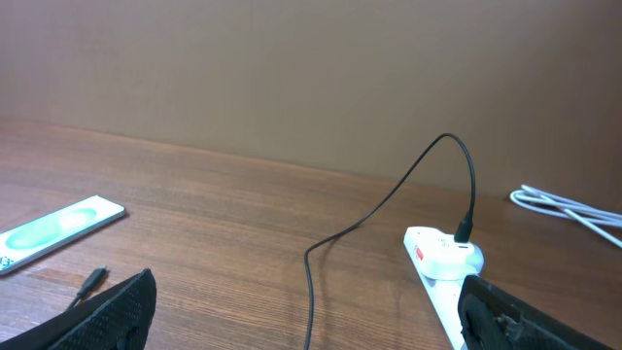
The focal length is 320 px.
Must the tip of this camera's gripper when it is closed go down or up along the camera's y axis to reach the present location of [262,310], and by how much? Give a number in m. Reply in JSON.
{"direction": "down", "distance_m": 0.098}

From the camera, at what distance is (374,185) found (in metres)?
0.59

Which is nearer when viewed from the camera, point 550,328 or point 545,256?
point 550,328

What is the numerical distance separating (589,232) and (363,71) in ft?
1.50

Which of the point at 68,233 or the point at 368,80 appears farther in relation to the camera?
the point at 368,80

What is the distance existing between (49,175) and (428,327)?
573mm

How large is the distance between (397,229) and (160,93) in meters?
0.52

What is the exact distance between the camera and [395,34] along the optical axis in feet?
1.68

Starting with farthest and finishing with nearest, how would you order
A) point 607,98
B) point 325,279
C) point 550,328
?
point 607,98
point 325,279
point 550,328

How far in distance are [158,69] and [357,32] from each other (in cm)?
38.0

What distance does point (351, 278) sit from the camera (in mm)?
360

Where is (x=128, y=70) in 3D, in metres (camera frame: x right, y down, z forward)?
(-0.353, -0.204, 0.616)

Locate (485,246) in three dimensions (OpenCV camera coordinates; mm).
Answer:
(252, 103, 445)

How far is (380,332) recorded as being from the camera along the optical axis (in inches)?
11.79

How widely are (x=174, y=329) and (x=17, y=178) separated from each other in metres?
0.40

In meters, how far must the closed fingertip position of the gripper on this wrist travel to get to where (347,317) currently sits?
0.24

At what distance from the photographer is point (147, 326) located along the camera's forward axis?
92mm

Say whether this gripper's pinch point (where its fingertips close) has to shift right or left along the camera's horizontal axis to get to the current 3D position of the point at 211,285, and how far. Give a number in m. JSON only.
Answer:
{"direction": "left", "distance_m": 0.101}

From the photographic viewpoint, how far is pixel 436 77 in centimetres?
52.9

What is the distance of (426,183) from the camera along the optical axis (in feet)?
2.00

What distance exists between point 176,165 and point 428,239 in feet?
1.44

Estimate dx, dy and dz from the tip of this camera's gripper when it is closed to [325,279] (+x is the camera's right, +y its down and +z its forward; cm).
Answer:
(1.9, 8.3, 25.9)

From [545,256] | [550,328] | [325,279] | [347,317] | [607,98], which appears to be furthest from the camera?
[607,98]

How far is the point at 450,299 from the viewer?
314 mm

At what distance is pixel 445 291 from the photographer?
32.3 cm

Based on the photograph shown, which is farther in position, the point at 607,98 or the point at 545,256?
the point at 607,98

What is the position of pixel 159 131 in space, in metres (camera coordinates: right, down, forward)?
(-0.311, -0.089, 0.660)
